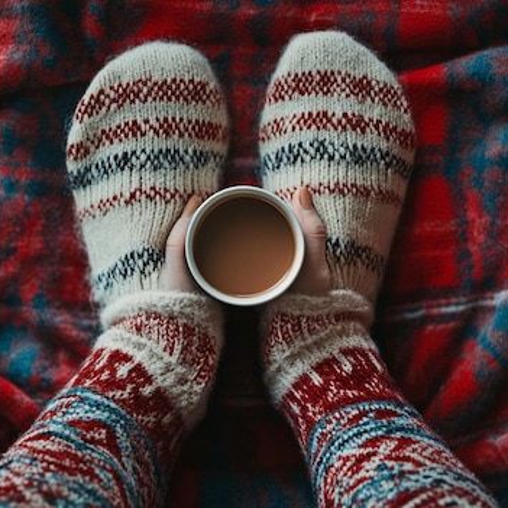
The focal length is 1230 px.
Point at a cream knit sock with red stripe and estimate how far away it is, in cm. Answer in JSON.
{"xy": [340, 148], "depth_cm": 94.1}
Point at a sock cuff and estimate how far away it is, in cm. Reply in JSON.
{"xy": [168, 343], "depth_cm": 88.2}
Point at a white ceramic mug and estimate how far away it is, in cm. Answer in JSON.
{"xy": [245, 246], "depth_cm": 87.9}
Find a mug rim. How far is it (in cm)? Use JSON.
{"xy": [282, 212], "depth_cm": 86.9}
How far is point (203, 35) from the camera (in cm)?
94.0
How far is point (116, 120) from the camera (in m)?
0.933
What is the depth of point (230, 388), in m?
0.932
